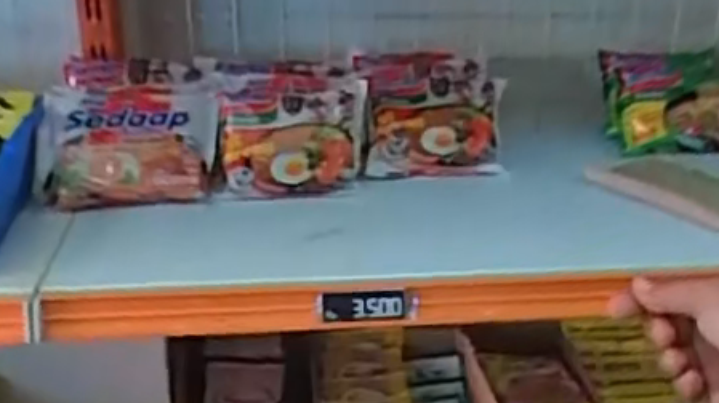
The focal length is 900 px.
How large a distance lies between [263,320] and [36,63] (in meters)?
0.53

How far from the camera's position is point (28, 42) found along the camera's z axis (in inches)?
41.65

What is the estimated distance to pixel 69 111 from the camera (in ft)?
2.81

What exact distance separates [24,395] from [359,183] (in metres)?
0.47

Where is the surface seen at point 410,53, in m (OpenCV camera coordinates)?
(0.060, -0.173, 1.054)

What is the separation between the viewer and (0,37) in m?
1.05

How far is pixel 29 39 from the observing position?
41.55 inches

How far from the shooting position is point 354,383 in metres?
1.10

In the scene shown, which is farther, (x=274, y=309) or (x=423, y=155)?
(x=423, y=155)

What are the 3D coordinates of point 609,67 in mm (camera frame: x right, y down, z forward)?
(290, -155, 1045)

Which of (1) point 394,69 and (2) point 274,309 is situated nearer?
(2) point 274,309

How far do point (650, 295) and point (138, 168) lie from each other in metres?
0.50

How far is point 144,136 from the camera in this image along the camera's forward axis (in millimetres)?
850

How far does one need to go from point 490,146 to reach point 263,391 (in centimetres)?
41.5

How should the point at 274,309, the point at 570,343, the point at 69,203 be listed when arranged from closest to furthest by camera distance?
the point at 274,309 < the point at 69,203 < the point at 570,343

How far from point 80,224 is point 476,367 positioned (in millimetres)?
520

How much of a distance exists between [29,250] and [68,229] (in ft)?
0.15

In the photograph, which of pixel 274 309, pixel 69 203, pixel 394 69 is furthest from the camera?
pixel 394 69

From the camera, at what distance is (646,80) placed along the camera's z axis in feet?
3.34

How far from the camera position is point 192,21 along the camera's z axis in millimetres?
1100

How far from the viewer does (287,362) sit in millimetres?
1108

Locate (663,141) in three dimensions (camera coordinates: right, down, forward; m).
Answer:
(0.334, -0.066, 0.984)
